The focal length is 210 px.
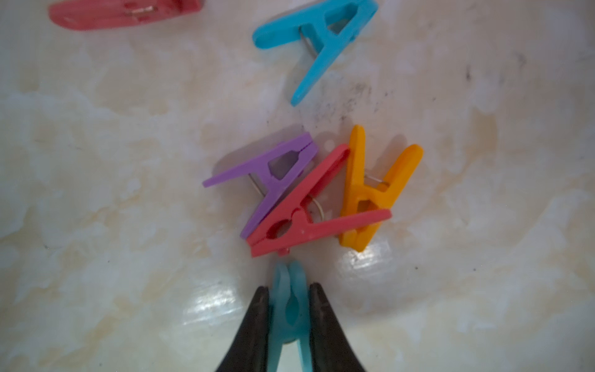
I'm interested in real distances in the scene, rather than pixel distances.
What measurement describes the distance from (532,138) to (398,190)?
0.225ft

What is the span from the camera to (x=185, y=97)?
94 mm

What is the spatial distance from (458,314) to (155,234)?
15.3 cm

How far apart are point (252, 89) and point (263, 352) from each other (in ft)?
0.313

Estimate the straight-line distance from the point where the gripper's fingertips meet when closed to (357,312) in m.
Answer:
0.034

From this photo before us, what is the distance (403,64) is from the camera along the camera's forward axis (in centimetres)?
9.3

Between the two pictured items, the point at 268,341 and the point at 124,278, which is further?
the point at 124,278

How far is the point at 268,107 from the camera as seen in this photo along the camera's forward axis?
0.095m

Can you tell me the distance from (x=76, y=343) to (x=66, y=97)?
0.113 meters

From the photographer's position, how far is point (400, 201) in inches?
3.85

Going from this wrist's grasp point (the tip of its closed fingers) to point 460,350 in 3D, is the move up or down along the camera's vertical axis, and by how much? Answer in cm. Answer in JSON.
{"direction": "down", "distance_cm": 2.9}

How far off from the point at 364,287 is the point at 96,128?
0.144m

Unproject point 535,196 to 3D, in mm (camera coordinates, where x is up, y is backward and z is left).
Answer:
(-7, -97, -115)

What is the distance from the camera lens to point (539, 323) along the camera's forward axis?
0.338ft

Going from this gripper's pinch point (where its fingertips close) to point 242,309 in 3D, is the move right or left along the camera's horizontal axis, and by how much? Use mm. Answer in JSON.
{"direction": "left", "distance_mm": 25}

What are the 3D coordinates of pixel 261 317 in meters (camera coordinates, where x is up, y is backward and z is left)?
(-0.046, -0.075, 0.011)

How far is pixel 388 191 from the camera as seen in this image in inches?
3.48

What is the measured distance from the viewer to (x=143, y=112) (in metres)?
0.095

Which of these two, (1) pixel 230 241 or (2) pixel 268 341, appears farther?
(1) pixel 230 241

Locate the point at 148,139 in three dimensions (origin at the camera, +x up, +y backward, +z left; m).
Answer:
(0.018, -0.096, 0.066)

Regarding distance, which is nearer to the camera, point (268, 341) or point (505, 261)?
point (268, 341)

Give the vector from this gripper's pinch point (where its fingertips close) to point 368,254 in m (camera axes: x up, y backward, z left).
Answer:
(0.018, -0.005, -0.037)

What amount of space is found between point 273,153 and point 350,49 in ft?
0.181

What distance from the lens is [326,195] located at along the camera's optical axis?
0.319 feet

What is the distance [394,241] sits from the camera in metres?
0.100
